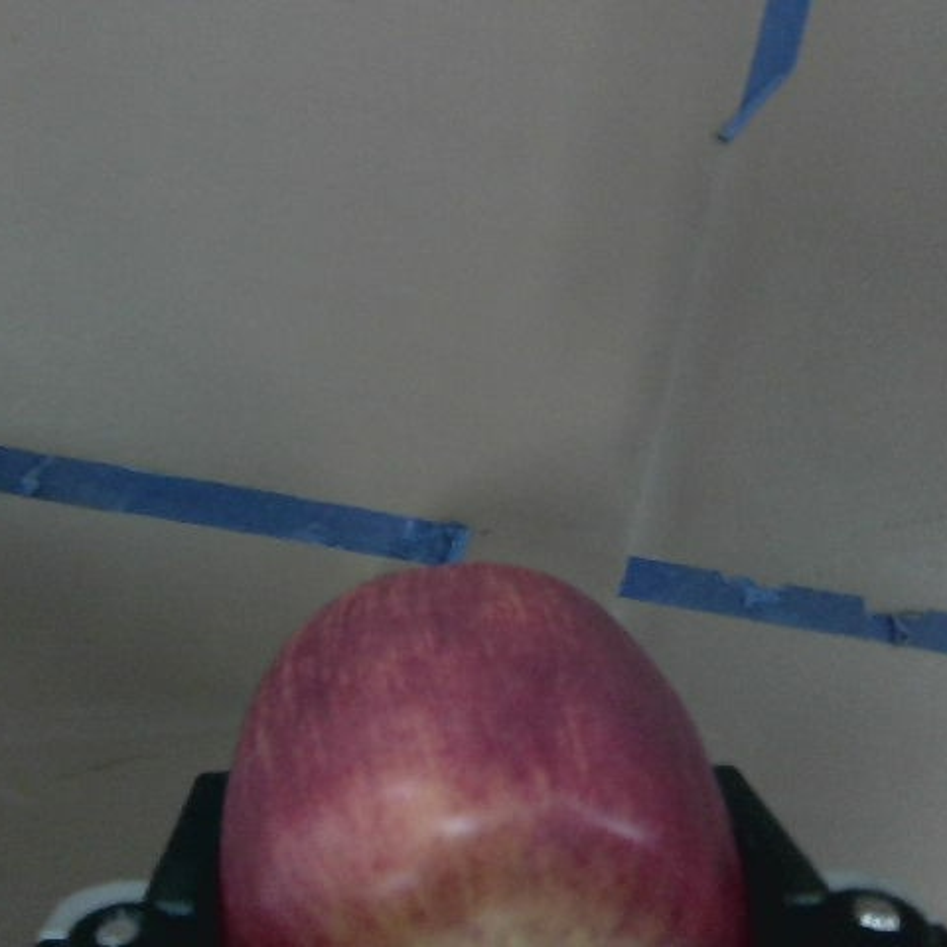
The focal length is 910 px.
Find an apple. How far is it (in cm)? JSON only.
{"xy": [472, 768], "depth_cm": 11.6}
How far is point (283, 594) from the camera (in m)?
0.202
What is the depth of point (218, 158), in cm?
19.0
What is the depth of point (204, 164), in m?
0.190
